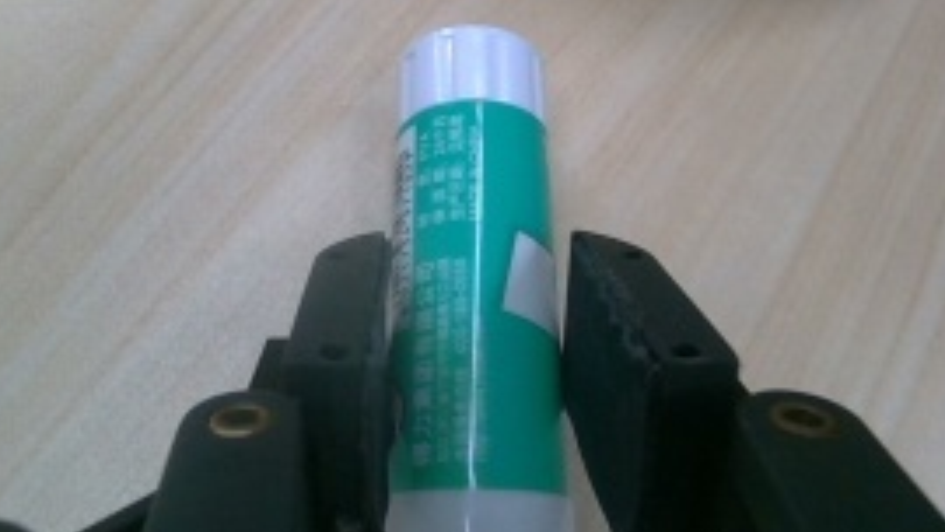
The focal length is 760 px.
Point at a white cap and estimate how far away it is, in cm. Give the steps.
Location: (470, 64)
Edges: (403, 74), (539, 70)
Apparent span = sqrt((539 - 403)^2 + (74 - 70)^2) = 136 px
Real span: about 2.2 cm
Depth = focal length * real span / apparent span = 760 * 2.2 / 136 = 12.3 cm
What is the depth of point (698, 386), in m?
0.072
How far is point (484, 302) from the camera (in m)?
0.093
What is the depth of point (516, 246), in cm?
9.7
